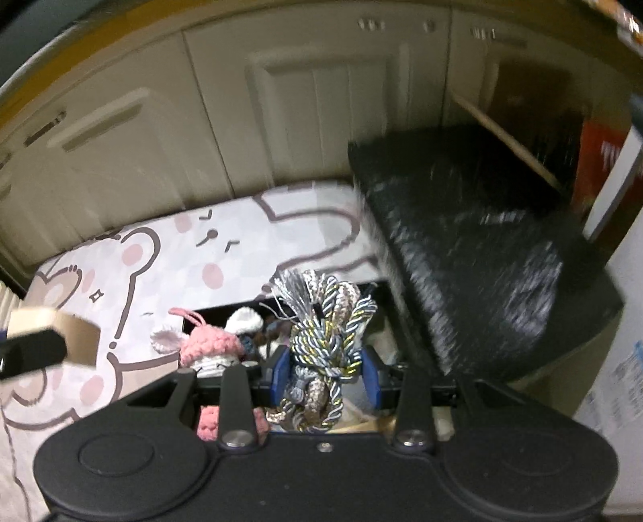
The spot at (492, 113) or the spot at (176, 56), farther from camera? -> The spot at (492, 113).
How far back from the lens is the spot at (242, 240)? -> 40.7 cm.
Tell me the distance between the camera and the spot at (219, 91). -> 32.2 cm.
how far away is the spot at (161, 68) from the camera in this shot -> 26.8 cm.
